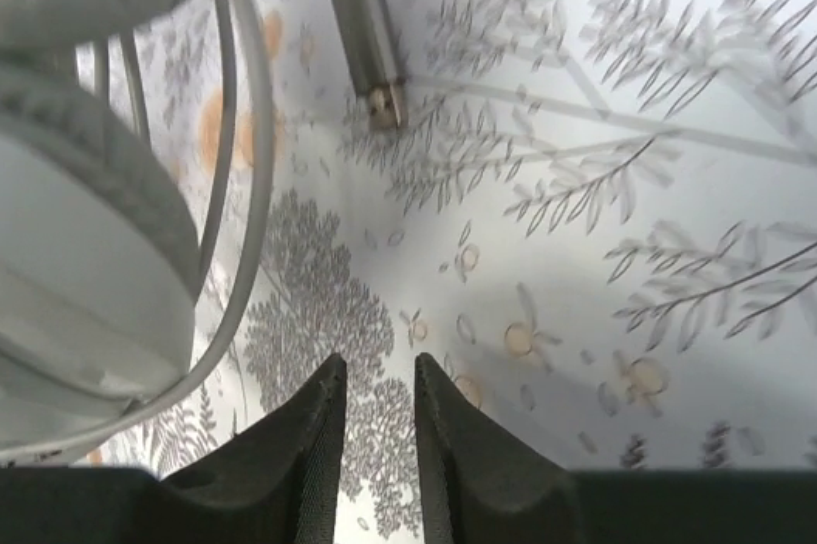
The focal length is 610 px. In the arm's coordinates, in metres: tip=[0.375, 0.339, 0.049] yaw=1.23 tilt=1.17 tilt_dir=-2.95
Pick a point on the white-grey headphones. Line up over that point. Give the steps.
White-grey headphones: at (48, 260)
Where the gripper would land: (378, 367)
Gap right in the image ≈ 0.012 m (as if seen from straight overhead; perspective puts the point's pixel left of the landing spot)
Gap up in the image ≈ 0.021 m
Image right, in the arm's axes = (cos(yaw), sin(yaw)) = (cos(1.23), sin(1.23)) = (0.334, 0.942)
Image up, in the arm's axes = (-sin(yaw), cos(yaw)) = (-0.942, 0.334)
Move = gap right × image right + gap up × image up = 0.012 × (0.334, 0.942) + 0.021 × (-0.942, 0.334) = (-0.016, 0.018) m
Target = tip + move = (0.375, 0.339) + (-0.016, 0.018) = (0.359, 0.357) m
Length of the move = √((-0.016)² + 0.018²) = 0.024 m
Lined up to begin with (within 0.02 m)? 0.024 ≥ 0.02, so no
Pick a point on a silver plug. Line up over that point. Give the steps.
Silver plug: at (361, 13)
Where the gripper would land: (378, 367)
Gap right in the image ≈ -0.030 m
Gap up in the image ≈ 0.107 m
Image right, in the arm's axes = (cos(yaw), sin(yaw)) = (cos(1.23), sin(1.23)) = (0.334, 0.942)
Image up, in the arm's axes = (-sin(yaw), cos(yaw)) = (-0.942, 0.334)
Move = gap right × image right + gap up × image up = -0.030 × (0.334, 0.942) + 0.107 × (-0.942, 0.334) = (-0.111, 0.007) m
Target = tip + move = (0.375, 0.339) + (-0.111, 0.007) = (0.264, 0.346) m
Length of the move = √((-0.111)² + 0.007²) = 0.111 m
Lined up to begin with (within 0.02 m)? 0.111 ≥ 0.02, so no
